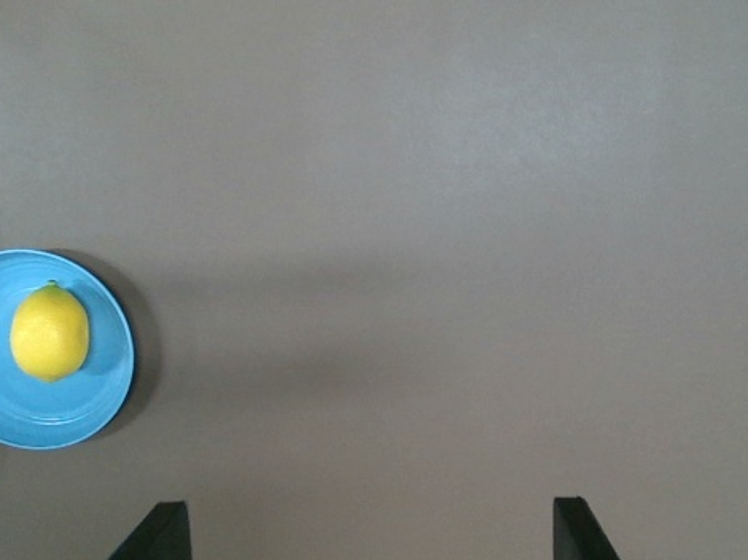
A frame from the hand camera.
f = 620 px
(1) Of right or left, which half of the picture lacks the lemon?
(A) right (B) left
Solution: A
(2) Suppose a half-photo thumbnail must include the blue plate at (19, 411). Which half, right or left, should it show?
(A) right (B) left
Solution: B
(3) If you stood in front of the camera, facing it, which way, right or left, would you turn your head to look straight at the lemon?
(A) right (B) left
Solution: A
